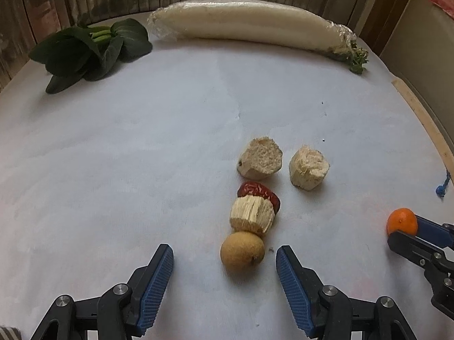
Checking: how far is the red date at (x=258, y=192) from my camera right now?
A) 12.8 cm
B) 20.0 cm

A

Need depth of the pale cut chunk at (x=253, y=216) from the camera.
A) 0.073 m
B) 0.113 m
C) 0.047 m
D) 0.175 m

B

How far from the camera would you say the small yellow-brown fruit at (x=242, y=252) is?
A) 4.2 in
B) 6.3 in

A

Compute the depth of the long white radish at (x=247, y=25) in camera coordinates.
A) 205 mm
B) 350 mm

A

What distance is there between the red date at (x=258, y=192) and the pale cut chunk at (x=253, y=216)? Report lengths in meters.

0.021 m

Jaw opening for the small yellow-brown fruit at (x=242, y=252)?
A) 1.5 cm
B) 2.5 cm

B

